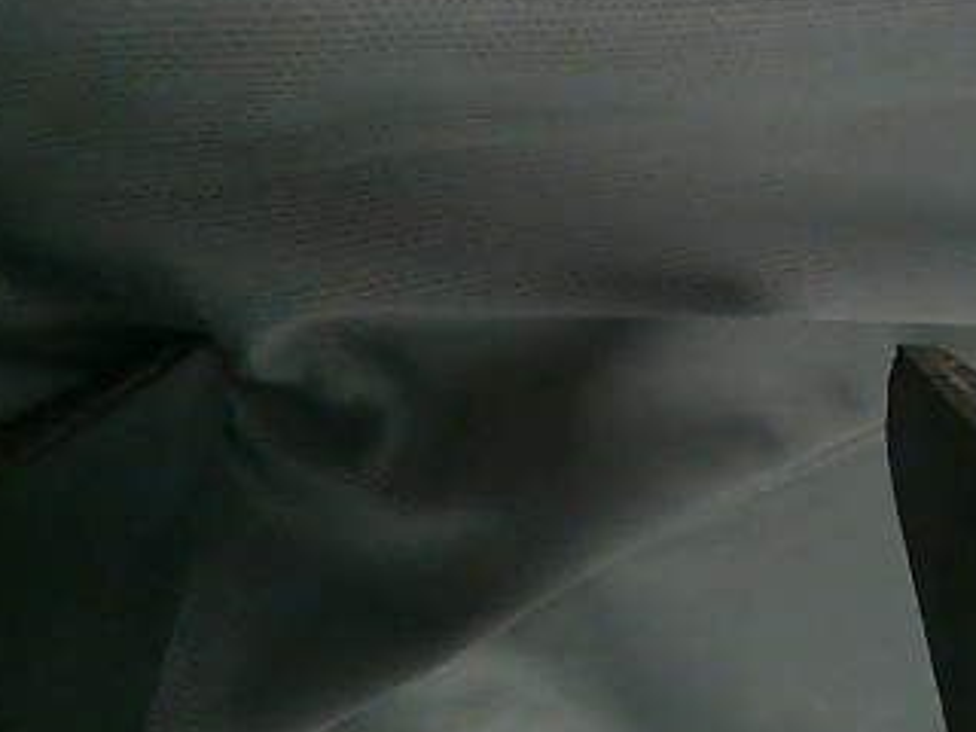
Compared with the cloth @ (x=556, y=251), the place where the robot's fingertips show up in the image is lower.
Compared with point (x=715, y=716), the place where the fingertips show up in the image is higher.
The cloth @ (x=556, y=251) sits 2.4 centimetres from the gripper's fingertips.
